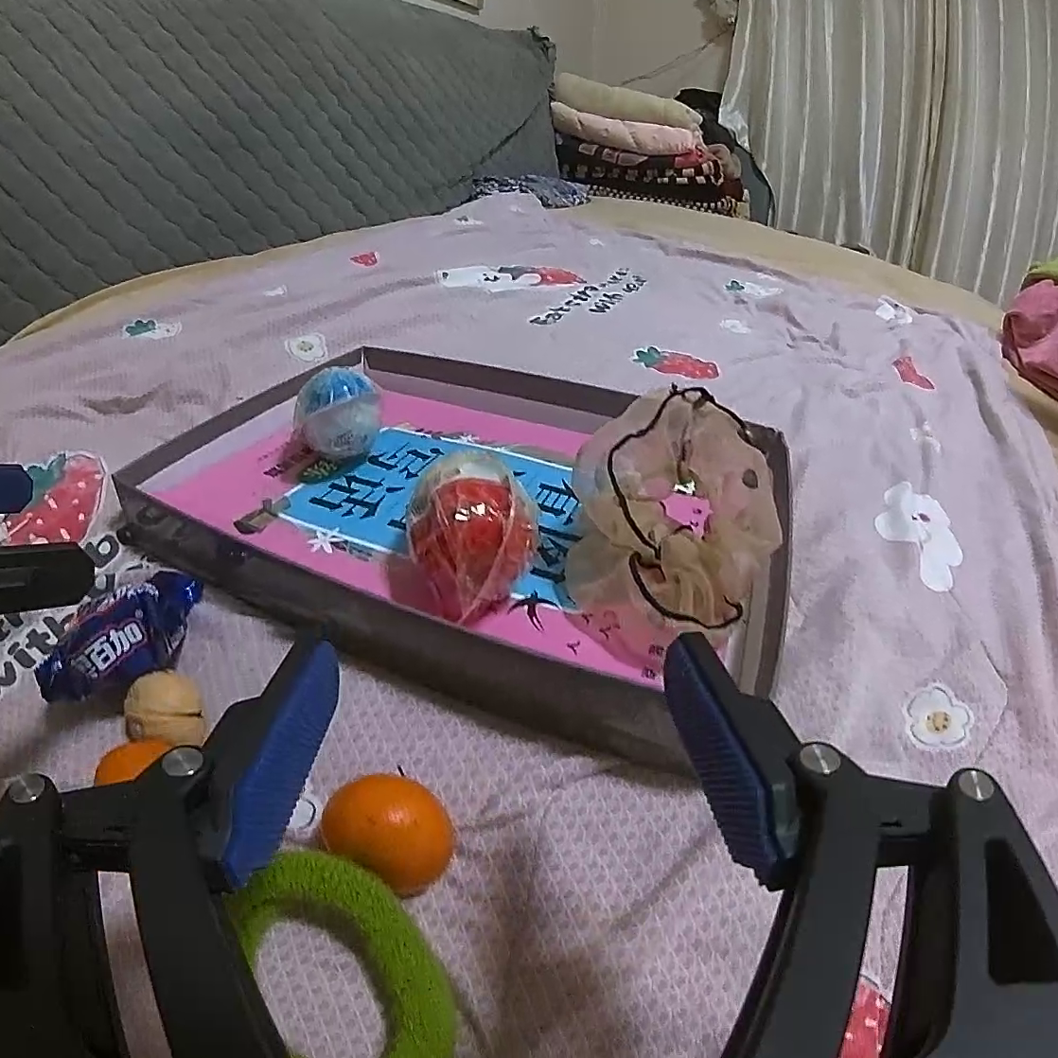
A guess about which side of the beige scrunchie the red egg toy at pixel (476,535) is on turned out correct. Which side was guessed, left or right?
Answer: Left
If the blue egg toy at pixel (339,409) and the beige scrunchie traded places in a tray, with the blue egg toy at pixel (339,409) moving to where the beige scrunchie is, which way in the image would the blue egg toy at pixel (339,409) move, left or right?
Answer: Right
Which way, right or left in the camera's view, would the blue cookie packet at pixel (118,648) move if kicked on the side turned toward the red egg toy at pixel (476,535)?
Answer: Left
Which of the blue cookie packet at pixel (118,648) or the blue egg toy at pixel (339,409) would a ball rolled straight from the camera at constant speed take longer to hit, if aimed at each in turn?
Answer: The blue egg toy
